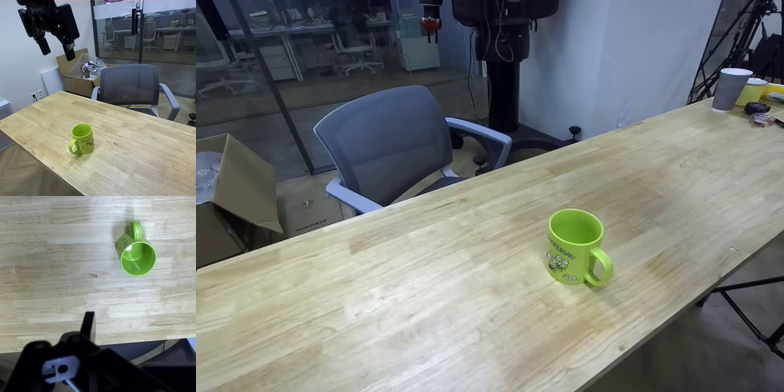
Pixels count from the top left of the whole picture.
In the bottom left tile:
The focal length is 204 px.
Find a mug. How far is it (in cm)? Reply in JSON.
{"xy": [138, 259], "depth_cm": 56.0}
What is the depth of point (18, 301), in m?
0.610
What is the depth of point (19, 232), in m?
0.509
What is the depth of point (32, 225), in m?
0.503
